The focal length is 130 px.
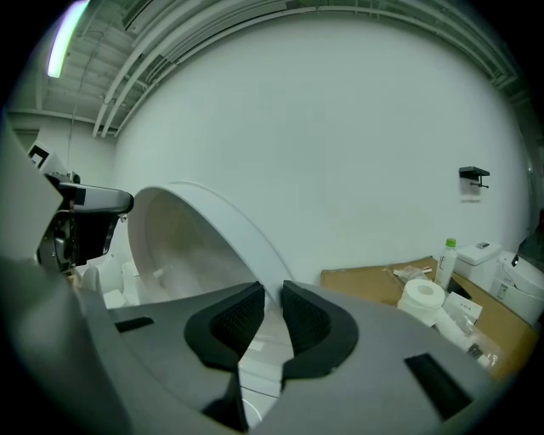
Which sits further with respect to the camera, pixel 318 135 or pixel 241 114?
pixel 241 114

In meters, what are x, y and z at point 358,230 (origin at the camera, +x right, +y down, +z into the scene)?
(0.341, 0.045, 0.458)

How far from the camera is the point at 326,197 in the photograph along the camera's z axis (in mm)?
479

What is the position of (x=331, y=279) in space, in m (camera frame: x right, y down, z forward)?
(0.214, 0.225, 0.426)

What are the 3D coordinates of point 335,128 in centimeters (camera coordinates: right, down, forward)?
(25.6, -37.4, 43.3)

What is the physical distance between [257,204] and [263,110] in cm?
45.7

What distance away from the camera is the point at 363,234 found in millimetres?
453

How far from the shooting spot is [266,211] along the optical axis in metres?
0.55

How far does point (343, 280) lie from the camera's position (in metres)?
0.41

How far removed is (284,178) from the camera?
1.689 feet

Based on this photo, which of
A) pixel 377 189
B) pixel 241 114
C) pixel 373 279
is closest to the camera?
pixel 373 279

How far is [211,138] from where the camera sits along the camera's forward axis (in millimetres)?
589

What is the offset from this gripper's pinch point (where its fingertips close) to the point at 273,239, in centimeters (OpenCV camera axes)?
(0.8, 3.4, 45.0)

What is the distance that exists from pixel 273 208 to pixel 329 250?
0.960 feet

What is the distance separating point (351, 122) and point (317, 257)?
0.59 m

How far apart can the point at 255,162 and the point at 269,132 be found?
5.92 inches

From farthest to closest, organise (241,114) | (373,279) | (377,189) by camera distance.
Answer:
(241,114)
(377,189)
(373,279)

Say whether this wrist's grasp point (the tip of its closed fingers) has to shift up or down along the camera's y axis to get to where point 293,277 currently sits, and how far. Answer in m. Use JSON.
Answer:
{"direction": "down", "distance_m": 0.211}

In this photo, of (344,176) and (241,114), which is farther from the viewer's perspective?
(241,114)

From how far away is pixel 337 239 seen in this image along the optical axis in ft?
1.59

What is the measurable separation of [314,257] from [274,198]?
304mm

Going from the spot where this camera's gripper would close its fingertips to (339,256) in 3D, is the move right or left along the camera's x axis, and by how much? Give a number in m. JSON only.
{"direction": "right", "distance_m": 0.283}

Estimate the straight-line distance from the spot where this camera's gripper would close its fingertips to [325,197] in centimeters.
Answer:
45.2

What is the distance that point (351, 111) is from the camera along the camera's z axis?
400 mm

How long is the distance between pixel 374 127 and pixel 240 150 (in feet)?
1.98

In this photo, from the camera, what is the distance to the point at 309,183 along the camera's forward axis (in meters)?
0.49
